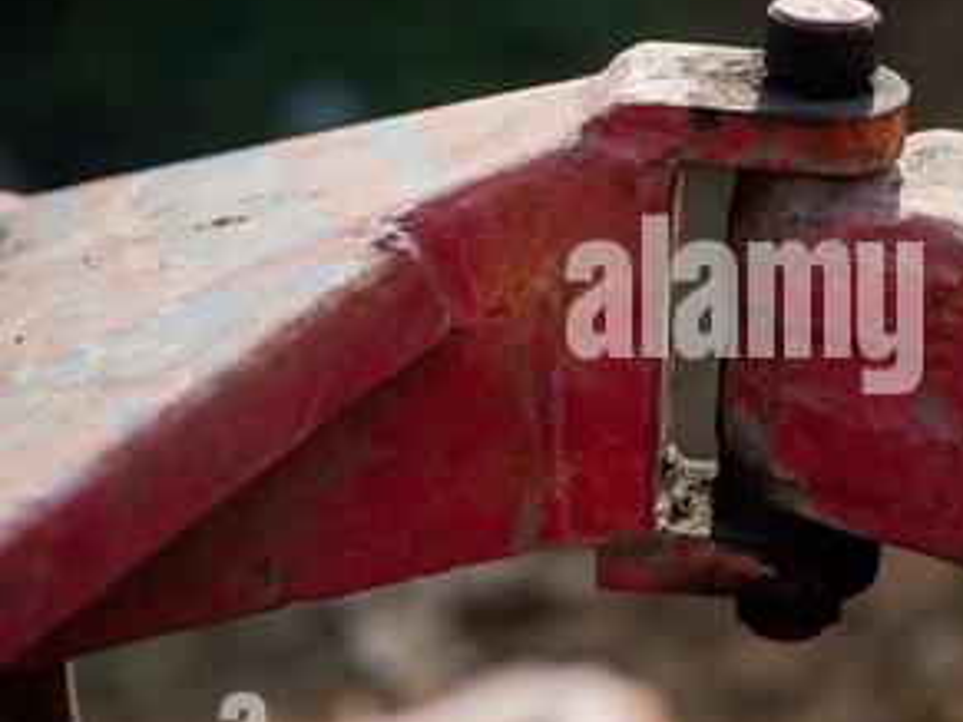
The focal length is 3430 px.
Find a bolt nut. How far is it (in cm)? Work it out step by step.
Pixel: (822, 44)
Edge pixels: (766, 31), (878, 54)
Size in pixels = sqrt((878 - 766)^2 + (54 - 31)^2) = 114 px
Physical size ≈ 3.2 cm
Distance = focal length * physical size / size in pixels = 3430 * 3.2 / 114 = 96.3 cm
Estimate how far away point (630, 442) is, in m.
0.96
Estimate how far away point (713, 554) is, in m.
0.99
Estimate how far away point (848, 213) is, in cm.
93.7
